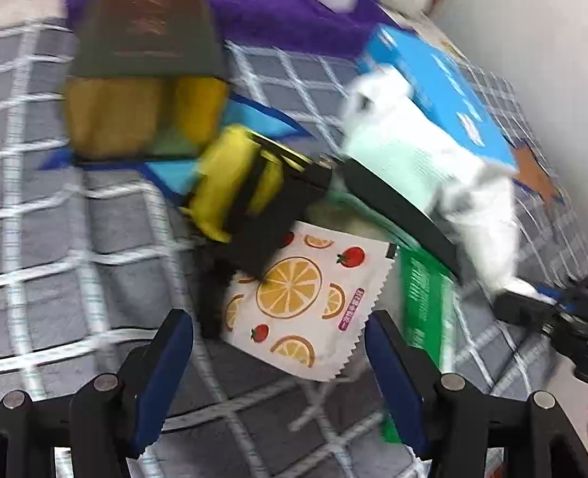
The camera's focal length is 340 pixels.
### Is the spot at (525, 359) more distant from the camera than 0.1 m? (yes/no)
yes

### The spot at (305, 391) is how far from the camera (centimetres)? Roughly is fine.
15

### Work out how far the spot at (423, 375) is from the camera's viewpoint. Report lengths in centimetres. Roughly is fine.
8

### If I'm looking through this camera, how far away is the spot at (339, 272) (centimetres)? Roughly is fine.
15

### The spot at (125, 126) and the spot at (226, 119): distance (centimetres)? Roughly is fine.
8

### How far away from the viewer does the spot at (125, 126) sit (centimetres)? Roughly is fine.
14

